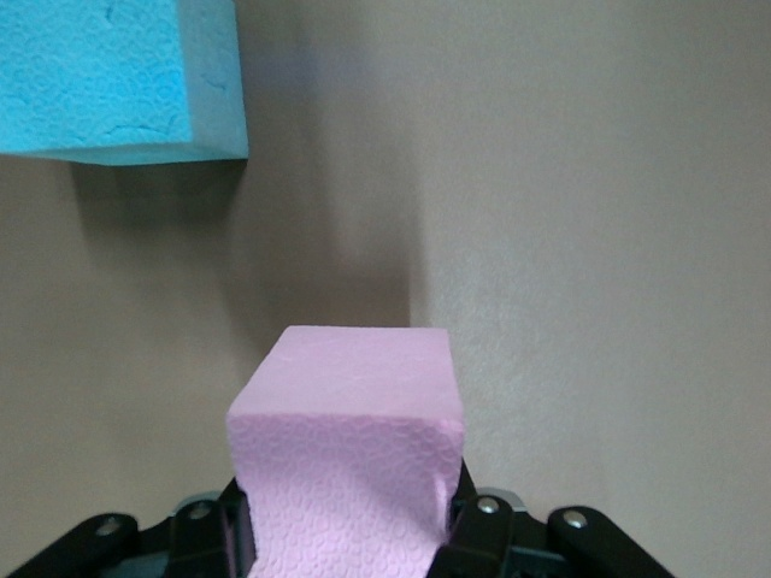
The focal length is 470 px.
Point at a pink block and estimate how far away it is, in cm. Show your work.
Location: (346, 420)
Edge pixels: (231, 452), (461, 452)
Apparent size = 461 - 231 = 230 px
Physical size ≈ 5.6 cm
Depth = focal length * physical size / apparent size = 470 * 5.6 / 230 = 11.4 cm
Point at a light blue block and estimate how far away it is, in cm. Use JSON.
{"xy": [111, 81], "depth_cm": 13.0}
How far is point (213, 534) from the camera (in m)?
0.103
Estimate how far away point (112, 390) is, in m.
0.213
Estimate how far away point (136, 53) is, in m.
0.129
